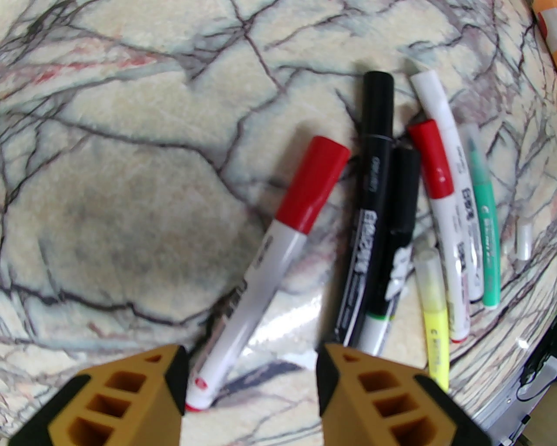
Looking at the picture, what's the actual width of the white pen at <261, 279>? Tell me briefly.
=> It measures about 1.4 centimetres.
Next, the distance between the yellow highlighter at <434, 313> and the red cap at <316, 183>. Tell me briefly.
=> Approximately 10.5 centimetres.
